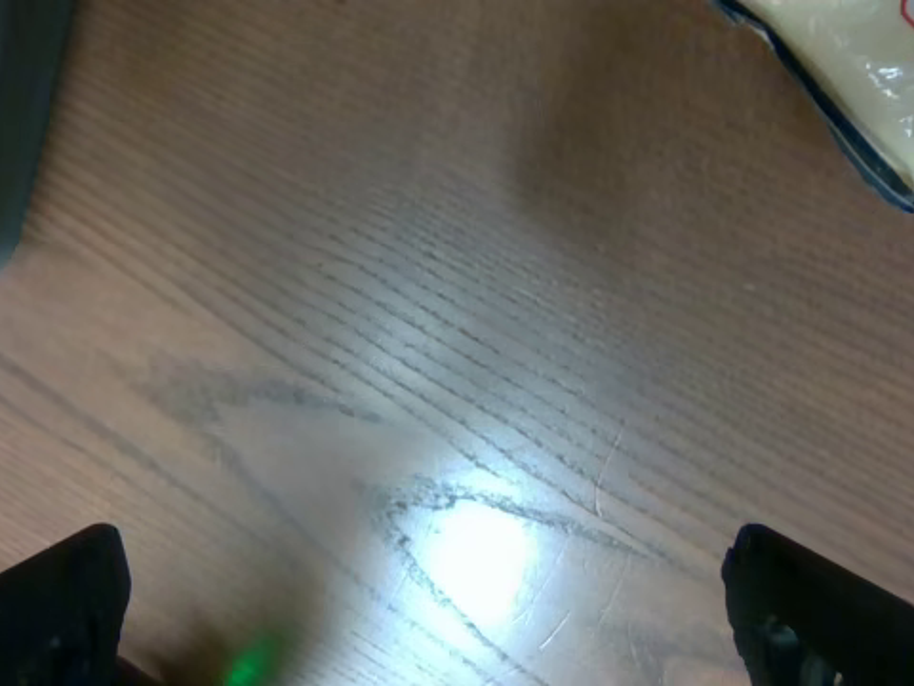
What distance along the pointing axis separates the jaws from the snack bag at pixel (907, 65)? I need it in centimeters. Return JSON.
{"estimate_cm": 7.2}
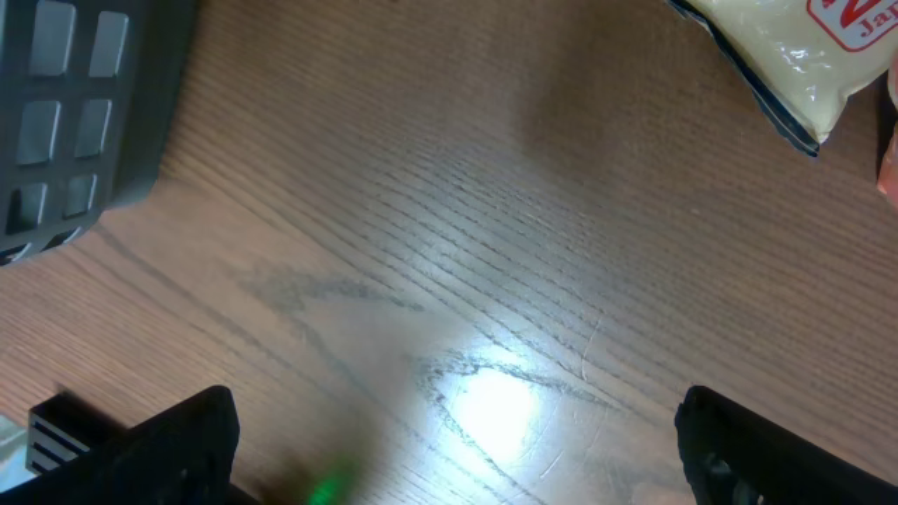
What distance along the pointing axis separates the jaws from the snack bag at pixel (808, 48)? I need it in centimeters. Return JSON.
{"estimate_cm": 7.2}
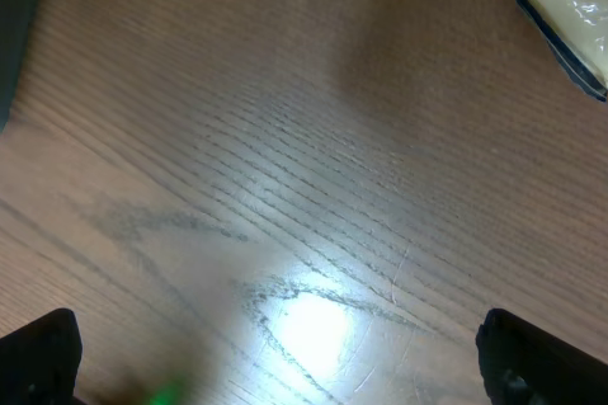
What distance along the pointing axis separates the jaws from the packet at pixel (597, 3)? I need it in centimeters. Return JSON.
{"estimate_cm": 7.4}
